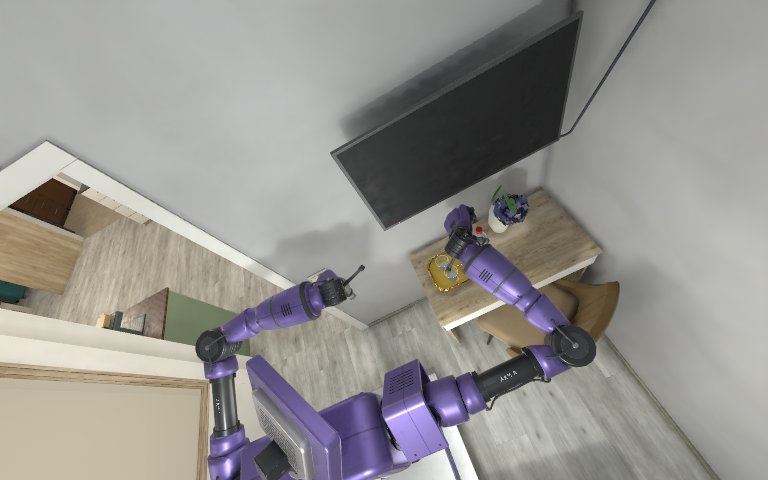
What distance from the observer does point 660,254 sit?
1074mm

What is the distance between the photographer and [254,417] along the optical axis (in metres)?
2.157

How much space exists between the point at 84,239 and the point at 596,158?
6956 millimetres

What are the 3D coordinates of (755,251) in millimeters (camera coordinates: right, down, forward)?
(955, 30, 757)

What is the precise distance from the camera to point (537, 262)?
1.477 meters

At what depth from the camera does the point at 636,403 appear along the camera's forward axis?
5.506ft

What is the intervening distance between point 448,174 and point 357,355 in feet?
5.978

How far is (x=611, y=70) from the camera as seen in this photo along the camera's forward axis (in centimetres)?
89.5

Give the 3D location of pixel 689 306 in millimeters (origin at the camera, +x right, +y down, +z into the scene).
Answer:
(1103, 240, 1064)

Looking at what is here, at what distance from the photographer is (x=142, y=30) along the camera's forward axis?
648 mm

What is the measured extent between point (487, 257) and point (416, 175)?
364 mm

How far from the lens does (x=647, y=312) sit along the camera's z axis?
4.330ft

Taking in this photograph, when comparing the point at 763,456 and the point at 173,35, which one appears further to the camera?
the point at 763,456

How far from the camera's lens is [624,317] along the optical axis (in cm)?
152.8

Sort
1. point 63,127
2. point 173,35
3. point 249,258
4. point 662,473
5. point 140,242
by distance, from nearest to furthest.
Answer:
point 173,35 → point 63,127 → point 249,258 → point 662,473 → point 140,242

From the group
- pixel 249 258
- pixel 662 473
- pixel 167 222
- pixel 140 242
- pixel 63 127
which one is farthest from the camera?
pixel 140 242

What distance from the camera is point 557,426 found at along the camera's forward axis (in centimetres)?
175.0

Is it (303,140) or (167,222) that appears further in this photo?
(167,222)

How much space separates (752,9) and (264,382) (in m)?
1.279

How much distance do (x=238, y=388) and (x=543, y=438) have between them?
2043 mm

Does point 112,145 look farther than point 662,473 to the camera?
No

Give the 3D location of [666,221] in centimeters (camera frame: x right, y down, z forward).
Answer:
(93.6, -6.1, 97.7)

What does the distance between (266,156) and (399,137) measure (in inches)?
17.77
